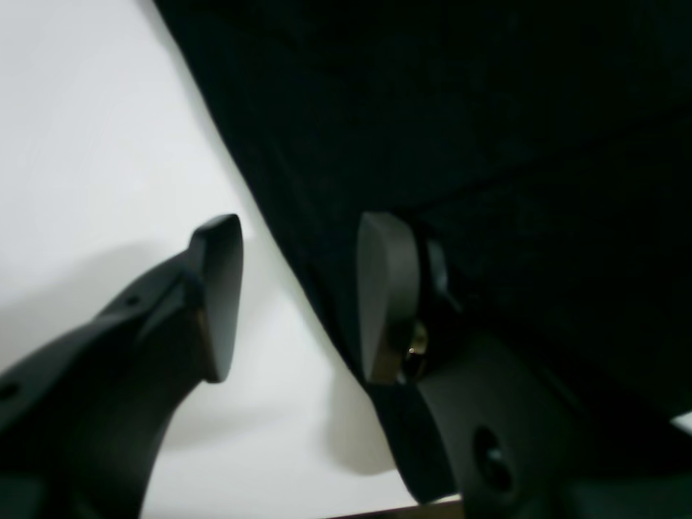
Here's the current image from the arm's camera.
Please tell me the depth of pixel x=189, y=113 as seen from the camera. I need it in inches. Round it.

Roughly 6 in.

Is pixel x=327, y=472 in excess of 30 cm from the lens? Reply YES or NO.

NO.

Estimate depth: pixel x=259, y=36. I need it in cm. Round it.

It's 15 cm away.

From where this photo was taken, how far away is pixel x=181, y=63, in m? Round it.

0.14 m or so.

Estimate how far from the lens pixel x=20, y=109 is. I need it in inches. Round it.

Around 6 in.

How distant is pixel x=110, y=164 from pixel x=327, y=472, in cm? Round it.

It comes to 17 cm.

